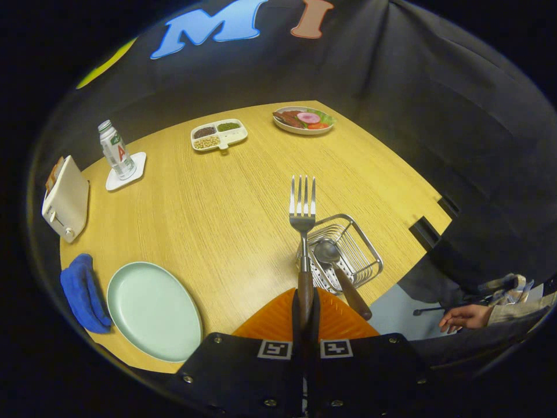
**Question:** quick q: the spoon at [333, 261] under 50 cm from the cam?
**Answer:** yes

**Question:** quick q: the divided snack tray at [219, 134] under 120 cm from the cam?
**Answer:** yes

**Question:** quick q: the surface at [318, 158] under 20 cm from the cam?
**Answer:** no

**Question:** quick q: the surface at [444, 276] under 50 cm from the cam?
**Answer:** no

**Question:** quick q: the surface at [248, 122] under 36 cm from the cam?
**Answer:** no

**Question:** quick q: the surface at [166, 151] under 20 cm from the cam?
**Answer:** no

